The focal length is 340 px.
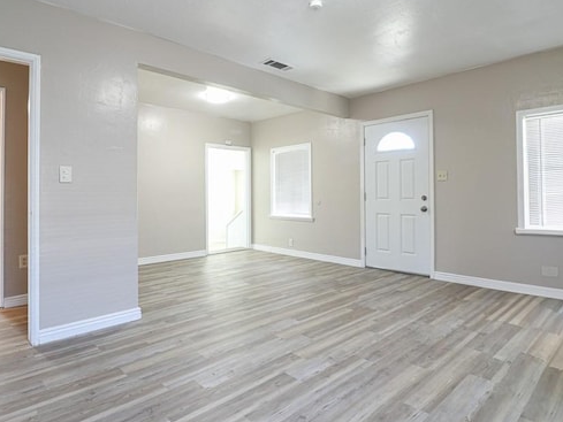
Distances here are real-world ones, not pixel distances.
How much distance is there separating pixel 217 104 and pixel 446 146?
3606mm

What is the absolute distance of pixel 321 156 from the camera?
597 centimetres

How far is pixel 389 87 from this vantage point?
4.94m

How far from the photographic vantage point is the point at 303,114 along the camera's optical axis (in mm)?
6233

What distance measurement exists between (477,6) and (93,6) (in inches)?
123

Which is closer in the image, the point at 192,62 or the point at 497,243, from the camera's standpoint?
the point at 192,62

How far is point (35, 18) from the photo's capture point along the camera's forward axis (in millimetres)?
2491

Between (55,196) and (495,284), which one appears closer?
(55,196)

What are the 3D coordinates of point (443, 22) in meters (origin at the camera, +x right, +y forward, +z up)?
(1.46, 3.00, 1.70)

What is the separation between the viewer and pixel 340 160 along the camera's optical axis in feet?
18.6

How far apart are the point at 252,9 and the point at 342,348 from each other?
9.16 ft

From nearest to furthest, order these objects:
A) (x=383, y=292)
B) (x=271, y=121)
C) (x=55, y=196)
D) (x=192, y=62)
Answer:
(x=55, y=196)
(x=192, y=62)
(x=383, y=292)
(x=271, y=121)

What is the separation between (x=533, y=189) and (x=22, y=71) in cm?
590

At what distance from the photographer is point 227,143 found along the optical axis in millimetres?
6779

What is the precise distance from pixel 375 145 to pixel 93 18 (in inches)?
156

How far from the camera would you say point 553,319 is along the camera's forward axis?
3.21 meters

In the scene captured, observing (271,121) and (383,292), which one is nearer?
(383,292)

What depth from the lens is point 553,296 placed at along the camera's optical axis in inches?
150

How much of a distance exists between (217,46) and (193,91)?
1.67m

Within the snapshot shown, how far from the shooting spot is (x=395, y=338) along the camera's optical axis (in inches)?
109

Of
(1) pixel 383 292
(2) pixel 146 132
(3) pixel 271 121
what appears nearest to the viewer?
(1) pixel 383 292

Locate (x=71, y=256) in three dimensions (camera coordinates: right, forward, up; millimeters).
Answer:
(-1716, 2708, -372)

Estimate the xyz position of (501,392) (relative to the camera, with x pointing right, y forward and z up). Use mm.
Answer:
(1282, 2044, -1059)
